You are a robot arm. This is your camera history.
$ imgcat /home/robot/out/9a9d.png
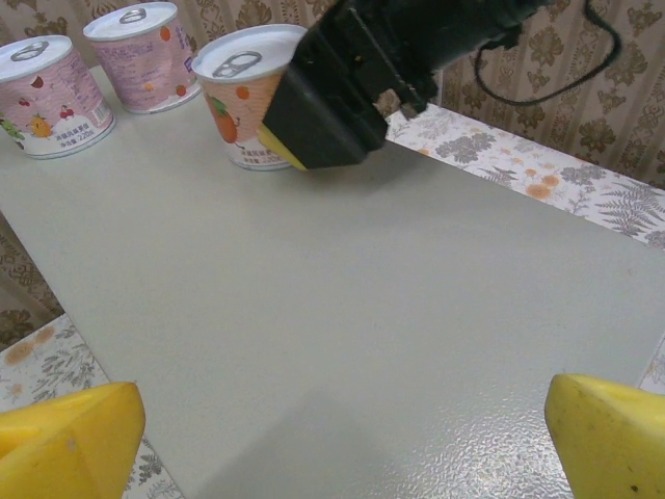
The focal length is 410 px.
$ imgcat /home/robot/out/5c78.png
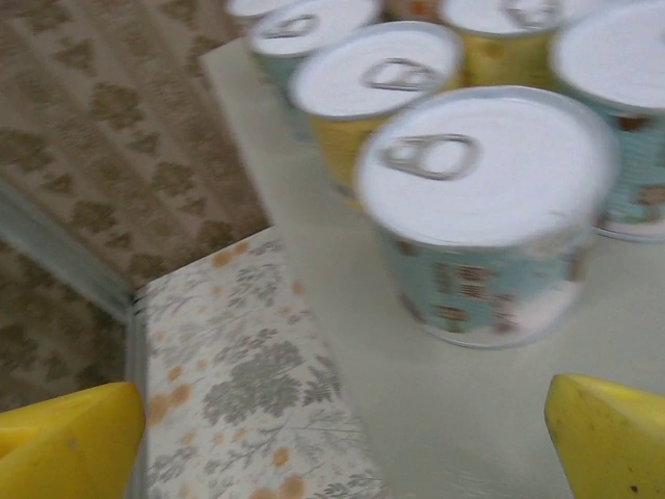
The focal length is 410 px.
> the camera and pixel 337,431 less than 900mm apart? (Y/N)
Y
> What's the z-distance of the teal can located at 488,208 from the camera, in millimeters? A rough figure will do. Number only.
116
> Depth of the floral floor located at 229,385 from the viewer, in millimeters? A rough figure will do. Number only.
571
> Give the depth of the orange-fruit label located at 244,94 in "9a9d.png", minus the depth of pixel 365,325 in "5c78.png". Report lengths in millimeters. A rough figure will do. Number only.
51
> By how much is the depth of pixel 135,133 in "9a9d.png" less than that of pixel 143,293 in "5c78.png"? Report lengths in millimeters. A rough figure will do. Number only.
438
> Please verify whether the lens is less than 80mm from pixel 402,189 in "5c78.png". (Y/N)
N
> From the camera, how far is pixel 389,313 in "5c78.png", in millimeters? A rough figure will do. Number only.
172
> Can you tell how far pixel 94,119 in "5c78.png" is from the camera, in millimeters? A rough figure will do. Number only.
545
